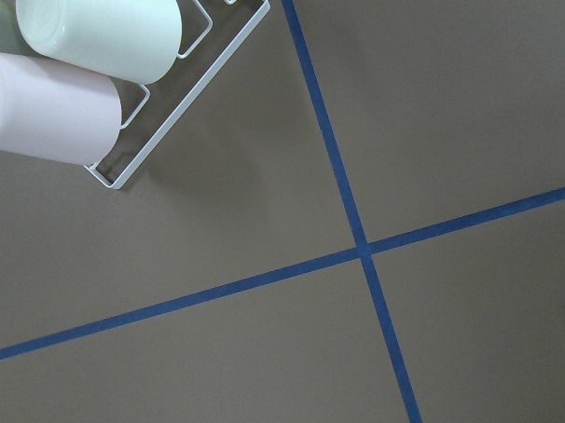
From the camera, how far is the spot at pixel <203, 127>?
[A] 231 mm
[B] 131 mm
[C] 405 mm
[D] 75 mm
[C] 405 mm
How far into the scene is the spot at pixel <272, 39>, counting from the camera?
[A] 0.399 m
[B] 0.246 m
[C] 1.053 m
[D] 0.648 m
[A] 0.399 m
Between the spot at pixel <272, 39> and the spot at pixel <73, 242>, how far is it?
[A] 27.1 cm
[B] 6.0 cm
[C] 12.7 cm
[A] 27.1 cm
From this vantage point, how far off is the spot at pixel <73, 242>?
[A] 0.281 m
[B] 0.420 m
[B] 0.420 m
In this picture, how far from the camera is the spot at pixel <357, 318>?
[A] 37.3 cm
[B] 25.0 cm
[A] 37.3 cm
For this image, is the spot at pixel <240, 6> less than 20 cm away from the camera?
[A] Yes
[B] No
[B] No
